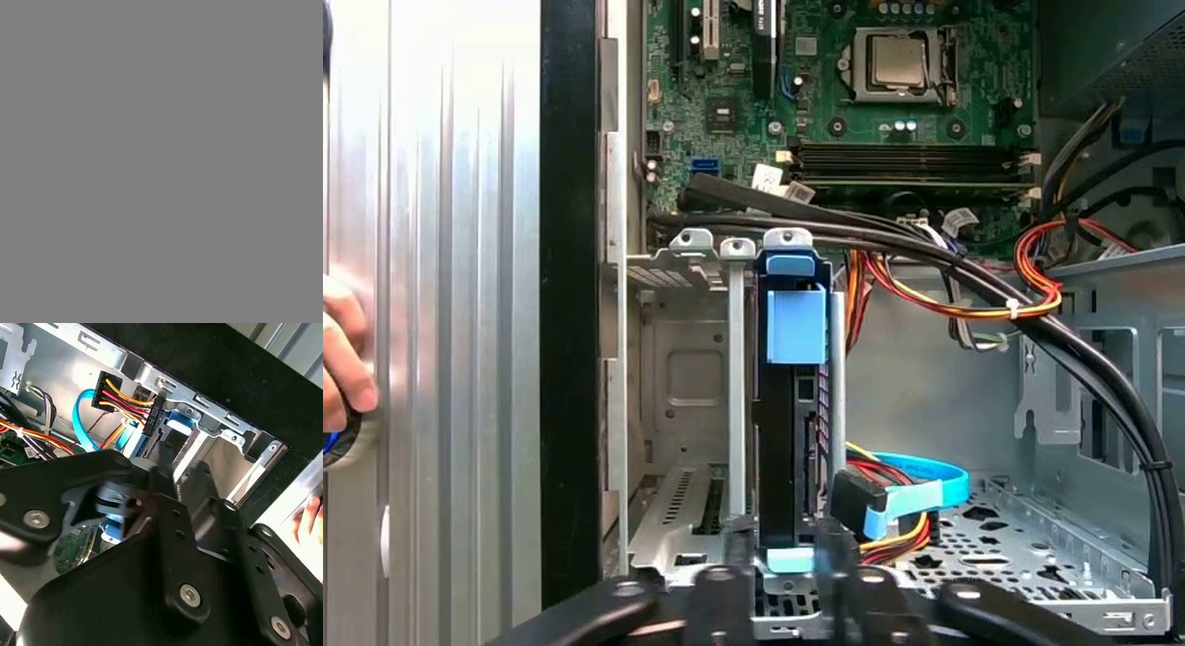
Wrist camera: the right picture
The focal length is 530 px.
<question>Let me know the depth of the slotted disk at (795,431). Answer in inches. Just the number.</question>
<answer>7.6</answer>
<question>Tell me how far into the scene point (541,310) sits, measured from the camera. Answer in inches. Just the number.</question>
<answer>6.7</answer>
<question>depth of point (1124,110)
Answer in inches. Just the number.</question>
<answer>13.1</answer>
